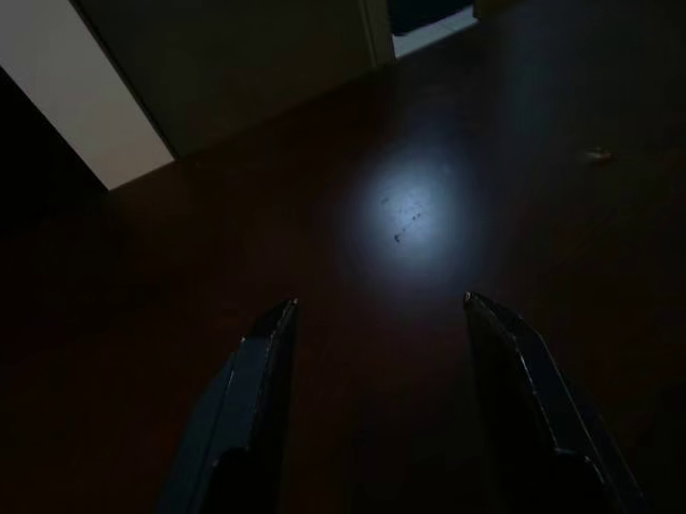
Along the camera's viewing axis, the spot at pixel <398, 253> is 10.4in out.
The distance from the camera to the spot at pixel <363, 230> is 11.4in.
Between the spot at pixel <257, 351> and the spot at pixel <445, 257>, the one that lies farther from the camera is the spot at pixel <445, 257>.
